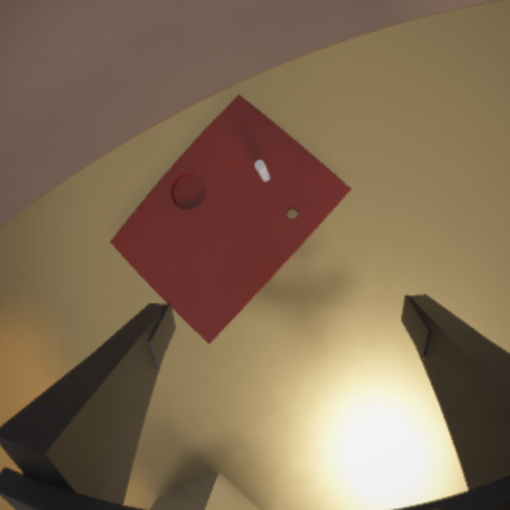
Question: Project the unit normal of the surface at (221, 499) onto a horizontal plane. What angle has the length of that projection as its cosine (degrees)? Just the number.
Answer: 0

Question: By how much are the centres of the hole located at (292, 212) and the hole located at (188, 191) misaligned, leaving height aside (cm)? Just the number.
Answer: 6.2

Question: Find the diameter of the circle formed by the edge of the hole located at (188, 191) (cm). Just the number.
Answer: 2.2

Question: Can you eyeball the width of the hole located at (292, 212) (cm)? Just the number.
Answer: 0.6

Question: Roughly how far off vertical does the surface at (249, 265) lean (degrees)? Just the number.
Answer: 90

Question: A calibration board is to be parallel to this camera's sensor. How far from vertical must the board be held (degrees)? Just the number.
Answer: 82

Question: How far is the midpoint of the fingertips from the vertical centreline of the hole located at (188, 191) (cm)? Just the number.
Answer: 8.0

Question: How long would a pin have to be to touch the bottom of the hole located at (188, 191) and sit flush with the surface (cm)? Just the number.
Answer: 0.5

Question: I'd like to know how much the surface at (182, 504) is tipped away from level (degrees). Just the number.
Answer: 90

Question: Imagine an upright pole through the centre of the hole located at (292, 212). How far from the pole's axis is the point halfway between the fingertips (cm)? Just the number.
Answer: 3.9

